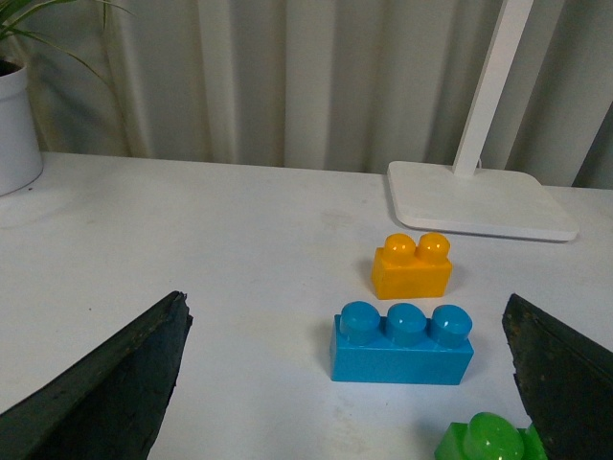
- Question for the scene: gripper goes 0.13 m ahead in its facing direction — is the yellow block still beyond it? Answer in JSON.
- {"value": true}
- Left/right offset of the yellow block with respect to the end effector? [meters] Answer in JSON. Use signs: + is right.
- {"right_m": 0.086}
